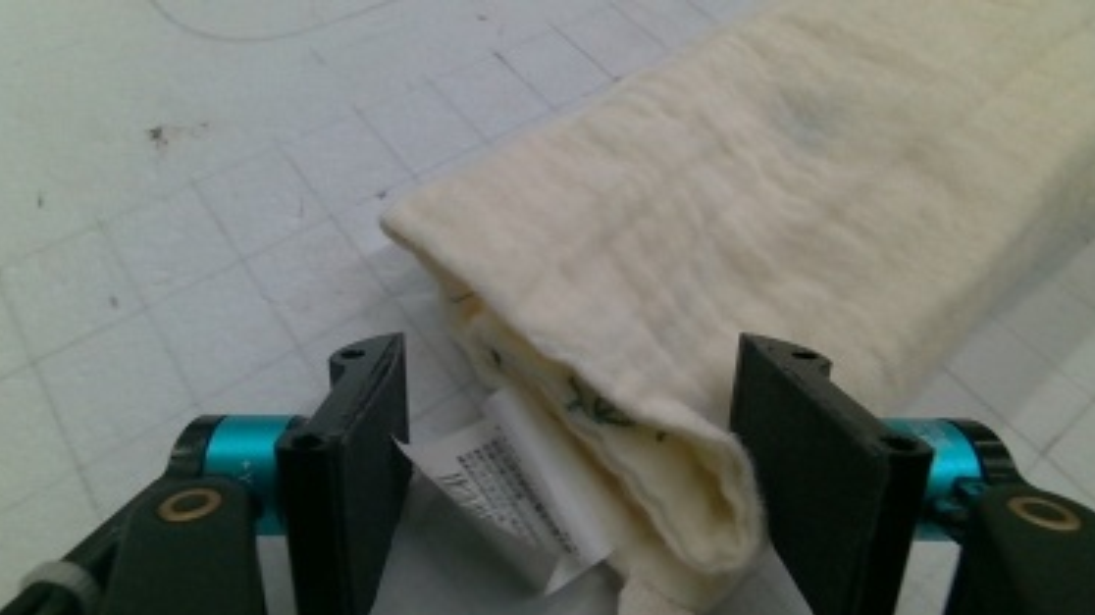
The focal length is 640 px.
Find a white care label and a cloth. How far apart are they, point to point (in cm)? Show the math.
White care label: pixel (501, 463), depth: about 9.7 cm
Cloth: pixel (813, 183), depth: about 10.4 cm
Difference in the image plane: about 6.7 cm
Depth difference = 10.4 - 9.7 = 0.7 cm
Distance = sqrt(difference in the image plane^2 + depth difference^2) = sqrt(6.7^2 + 0.7^2) = 6.7 cm
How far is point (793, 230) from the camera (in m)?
0.100
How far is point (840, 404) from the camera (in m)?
0.071
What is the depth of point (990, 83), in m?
0.113
